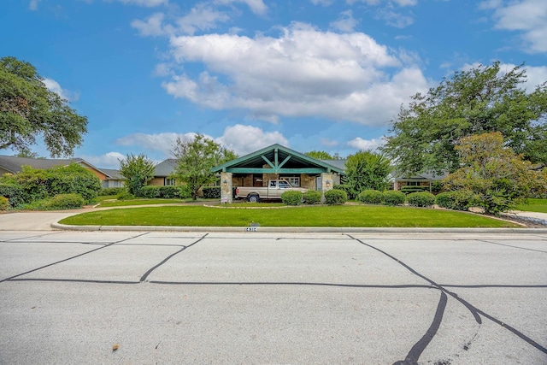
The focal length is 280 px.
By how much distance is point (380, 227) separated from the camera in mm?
10391

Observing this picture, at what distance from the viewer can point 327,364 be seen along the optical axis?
2.42m

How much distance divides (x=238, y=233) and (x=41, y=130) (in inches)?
1138

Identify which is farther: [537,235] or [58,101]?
[58,101]

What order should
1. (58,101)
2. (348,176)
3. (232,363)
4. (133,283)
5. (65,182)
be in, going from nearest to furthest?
1. (232,363)
2. (133,283)
3. (65,182)
4. (348,176)
5. (58,101)

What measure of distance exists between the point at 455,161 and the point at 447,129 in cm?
308

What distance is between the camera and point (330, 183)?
19.5m

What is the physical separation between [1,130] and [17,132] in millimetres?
1027

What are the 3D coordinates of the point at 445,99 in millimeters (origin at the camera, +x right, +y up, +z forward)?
(16817, 8095, 27531)

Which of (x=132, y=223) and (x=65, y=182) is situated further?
(x=65, y=182)

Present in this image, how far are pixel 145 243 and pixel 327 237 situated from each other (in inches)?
216

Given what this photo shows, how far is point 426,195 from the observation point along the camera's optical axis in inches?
630

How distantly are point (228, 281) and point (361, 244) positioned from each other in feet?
14.6

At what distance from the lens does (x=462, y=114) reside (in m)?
24.3

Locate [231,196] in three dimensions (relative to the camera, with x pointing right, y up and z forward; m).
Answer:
(-3.01, -0.97, 20.08)

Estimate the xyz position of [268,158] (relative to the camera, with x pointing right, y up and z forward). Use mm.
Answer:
(-374, 1902, 22406)

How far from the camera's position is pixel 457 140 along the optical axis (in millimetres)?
24453

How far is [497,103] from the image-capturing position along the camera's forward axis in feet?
75.9

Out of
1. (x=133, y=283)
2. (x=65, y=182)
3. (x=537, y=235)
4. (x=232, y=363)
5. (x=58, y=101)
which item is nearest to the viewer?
(x=232, y=363)

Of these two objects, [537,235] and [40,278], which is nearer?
[40,278]

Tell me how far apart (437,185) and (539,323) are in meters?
31.1

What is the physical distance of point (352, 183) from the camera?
22.4 meters

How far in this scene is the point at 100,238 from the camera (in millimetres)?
8750
